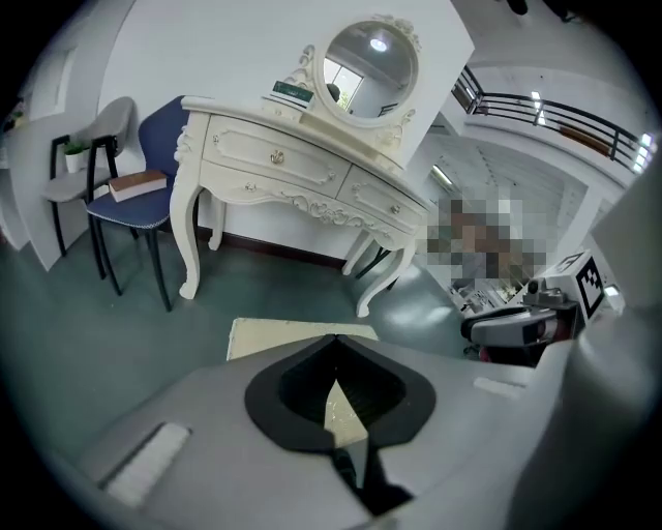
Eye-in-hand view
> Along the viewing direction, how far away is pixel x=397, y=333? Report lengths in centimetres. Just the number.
104.7
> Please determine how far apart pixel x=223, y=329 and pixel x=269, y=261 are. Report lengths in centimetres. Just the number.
52.2
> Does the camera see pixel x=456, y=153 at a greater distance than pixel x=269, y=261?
yes
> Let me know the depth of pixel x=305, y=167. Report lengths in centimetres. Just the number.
37.6
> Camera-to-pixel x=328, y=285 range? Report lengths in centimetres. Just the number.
107.8
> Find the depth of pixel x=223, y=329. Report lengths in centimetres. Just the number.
55.1
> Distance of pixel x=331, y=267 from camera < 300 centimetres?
yes
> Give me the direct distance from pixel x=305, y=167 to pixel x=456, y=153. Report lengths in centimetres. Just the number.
487.3
